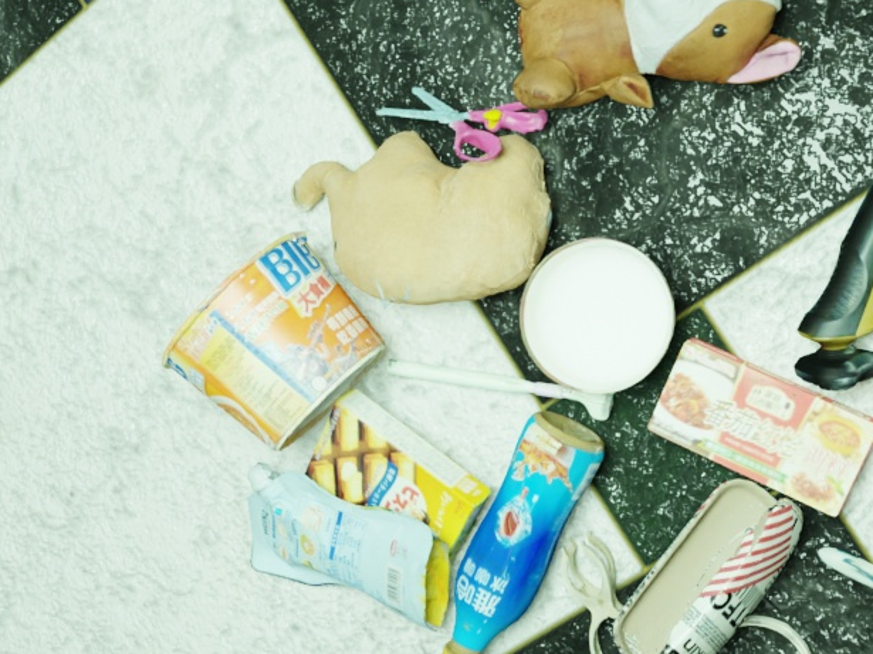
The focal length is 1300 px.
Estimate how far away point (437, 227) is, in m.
0.958
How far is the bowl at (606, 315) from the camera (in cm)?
96.7
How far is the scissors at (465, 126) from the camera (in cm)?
97.9
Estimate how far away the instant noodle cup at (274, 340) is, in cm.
100.9
